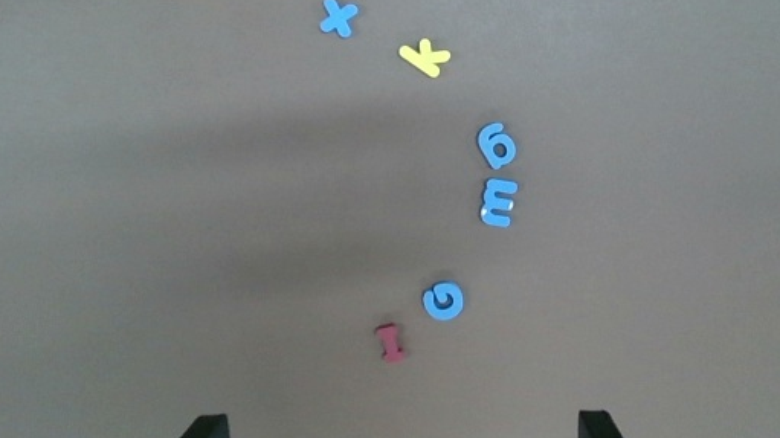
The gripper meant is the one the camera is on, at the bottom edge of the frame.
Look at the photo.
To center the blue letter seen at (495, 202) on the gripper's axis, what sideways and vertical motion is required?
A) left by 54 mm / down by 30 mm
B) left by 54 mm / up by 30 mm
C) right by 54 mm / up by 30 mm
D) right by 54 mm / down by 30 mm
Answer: C
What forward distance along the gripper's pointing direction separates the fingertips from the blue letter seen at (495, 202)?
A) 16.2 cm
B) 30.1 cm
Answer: B
